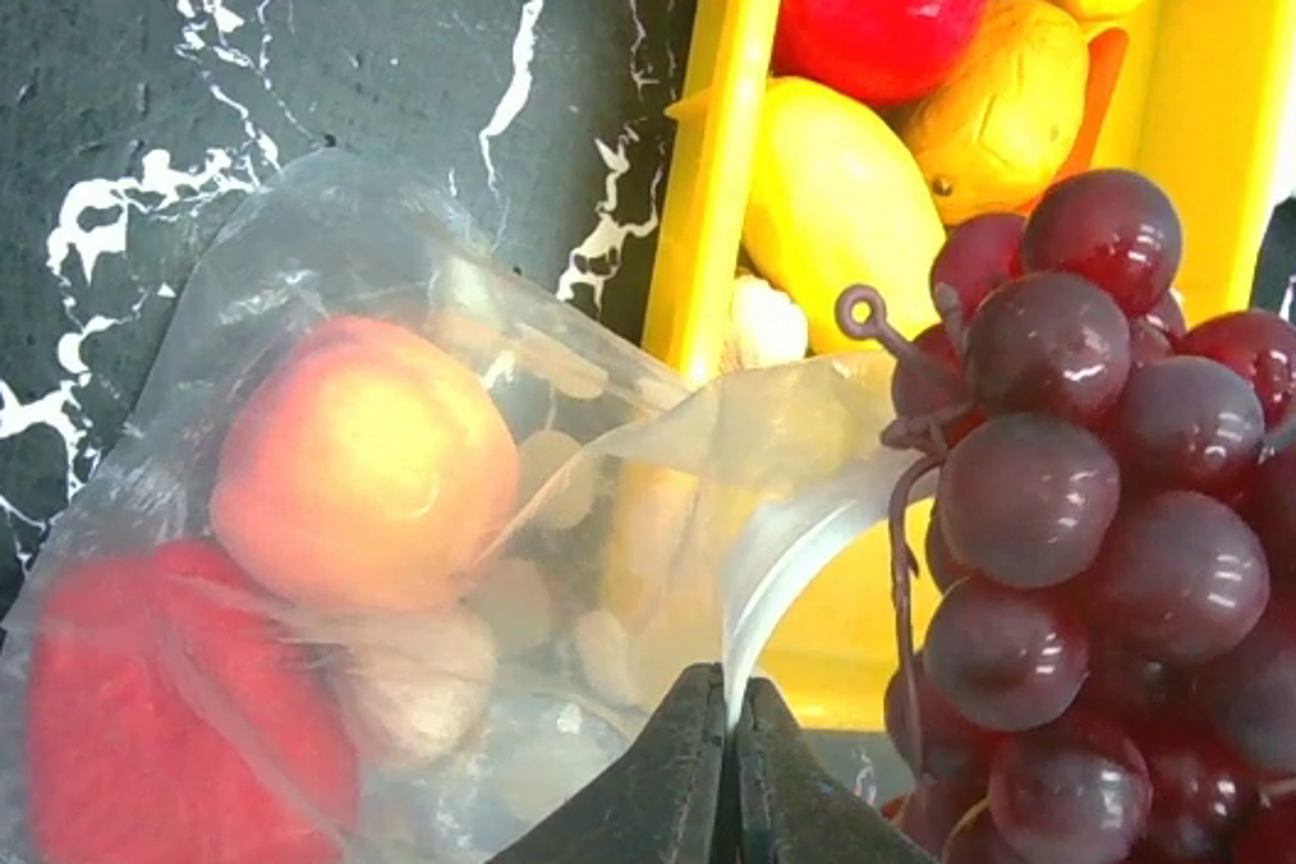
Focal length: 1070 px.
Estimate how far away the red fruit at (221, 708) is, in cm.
26.5
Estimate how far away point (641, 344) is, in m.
0.327
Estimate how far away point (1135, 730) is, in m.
0.149
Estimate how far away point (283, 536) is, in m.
0.268
